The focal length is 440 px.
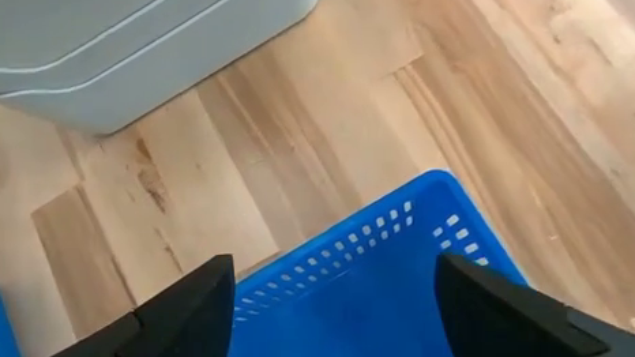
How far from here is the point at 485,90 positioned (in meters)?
0.251

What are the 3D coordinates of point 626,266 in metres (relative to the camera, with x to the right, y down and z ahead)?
(0.152, 0.044, 0.222)

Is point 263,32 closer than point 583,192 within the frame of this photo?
No

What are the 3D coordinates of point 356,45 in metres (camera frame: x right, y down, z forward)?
(0.023, -0.079, 0.268)

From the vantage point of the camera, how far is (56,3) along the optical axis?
0.562 feet

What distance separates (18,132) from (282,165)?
0.611 feet

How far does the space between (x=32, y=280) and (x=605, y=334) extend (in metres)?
0.300

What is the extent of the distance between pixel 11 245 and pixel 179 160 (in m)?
0.124

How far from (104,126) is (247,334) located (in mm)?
151

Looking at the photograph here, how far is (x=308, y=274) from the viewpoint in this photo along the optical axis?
0.231m

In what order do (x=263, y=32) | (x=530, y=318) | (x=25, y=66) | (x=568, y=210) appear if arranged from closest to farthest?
1. (x=530, y=318)
2. (x=25, y=66)
3. (x=568, y=210)
4. (x=263, y=32)

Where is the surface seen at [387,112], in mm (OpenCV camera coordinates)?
(40, -37, 256)

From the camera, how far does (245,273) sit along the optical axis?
0.247 m

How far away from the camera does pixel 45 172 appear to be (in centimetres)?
28.0

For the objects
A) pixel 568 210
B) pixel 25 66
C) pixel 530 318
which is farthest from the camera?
pixel 568 210

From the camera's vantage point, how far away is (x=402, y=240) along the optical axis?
23.7 centimetres

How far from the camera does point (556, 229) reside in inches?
9.06

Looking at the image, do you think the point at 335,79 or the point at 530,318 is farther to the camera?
the point at 335,79

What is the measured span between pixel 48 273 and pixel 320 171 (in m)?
0.181

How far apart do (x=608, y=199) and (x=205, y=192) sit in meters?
0.217

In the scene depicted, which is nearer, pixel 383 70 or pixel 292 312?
pixel 292 312

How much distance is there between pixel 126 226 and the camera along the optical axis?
0.264 m

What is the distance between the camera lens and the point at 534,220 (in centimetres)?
23.3
